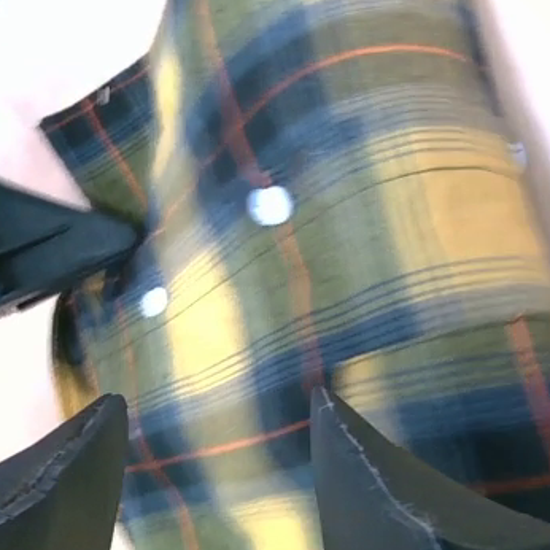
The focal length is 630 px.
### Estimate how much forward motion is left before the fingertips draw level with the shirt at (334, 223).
8.1 cm

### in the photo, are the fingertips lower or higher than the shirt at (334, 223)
Lower

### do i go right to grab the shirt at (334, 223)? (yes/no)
Yes

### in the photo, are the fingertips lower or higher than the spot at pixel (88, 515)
Higher

